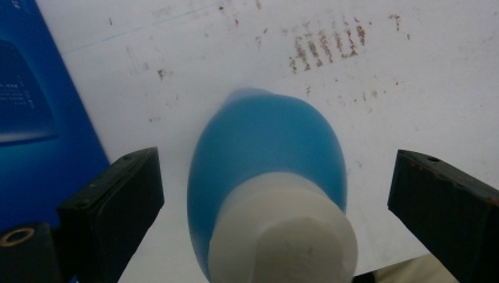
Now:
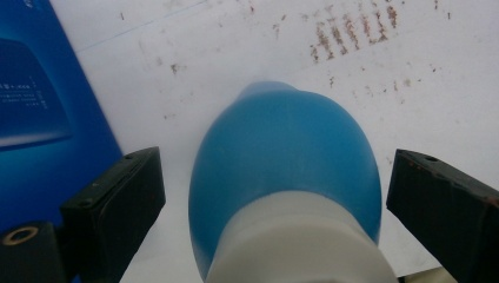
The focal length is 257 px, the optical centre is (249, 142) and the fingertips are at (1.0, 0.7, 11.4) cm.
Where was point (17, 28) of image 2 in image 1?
[5, 29]
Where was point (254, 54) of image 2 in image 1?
[238, 63]
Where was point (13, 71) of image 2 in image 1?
[2, 70]
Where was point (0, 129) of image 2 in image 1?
out of view
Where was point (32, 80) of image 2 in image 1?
[20, 80]
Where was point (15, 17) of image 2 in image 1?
[4, 17]
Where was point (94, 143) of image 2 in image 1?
[80, 144]
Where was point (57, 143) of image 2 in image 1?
[43, 142]
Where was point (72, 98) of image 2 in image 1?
[57, 99]
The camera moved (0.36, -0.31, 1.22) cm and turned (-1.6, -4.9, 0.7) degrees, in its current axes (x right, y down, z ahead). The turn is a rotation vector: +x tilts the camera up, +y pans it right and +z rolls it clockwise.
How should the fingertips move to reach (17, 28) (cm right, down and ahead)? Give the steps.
Same point in image 1: (5, 29)
Lens distortion: small
Without the rotation = (5, 29) rotated by (1.6, 4.9, -0.7) degrees = (40, 32)
Disparity in x = 40 − 17 = 23 px
Pixels from centre = 40 − 249 = -209 px
Depth = (focal length × move right − pixels from centre × move ahead) ÷ disparity = (257 × 0.36 − (-209) × 1.22) ÷ 23 = (92.52 − (-254.98)) ÷ 23 = 347.5 ÷ 23 = 15.1 cm
Right of the camera ≈ -13.8 cm
Down from the camera ≈ -6.7 cm
From the fingertips = (right, down, depth) − fingertips = (-13.8, -6.7, 15.1) − (1.0, 0.7, 11.4) = (-14.8, -7.4, 3.7) cm
Between the fingers? no
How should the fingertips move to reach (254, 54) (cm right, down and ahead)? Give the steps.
Same point in image 1: (238, 63)
Lens distortion: small
Without the rotation = (238, 63) rotated by (1.6, 4.9, -0.7) degrees = (259, 55)
Disparity in x = 259 − 254 = 5 px, too small to triangulate
Depth by eye ≈ 19.0 cm
Right of the camera = (x − centre x) × depth ÷ focal length = (254 − 249) × 19.0 ÷ 257 = 0.4 cm
Down from the camera = (y − centre y) × depth ÷ focal length = (54 − 142) × 19.0 ÷ 257 = -6.5 cm
From the fingertips = (right, down, depth) − fingertips = (0.4, -6.5, 19.0) − (1.0, 0.7, 11.4) = (-0.6, -7.2, 7.6) cm
Between the fingers? no
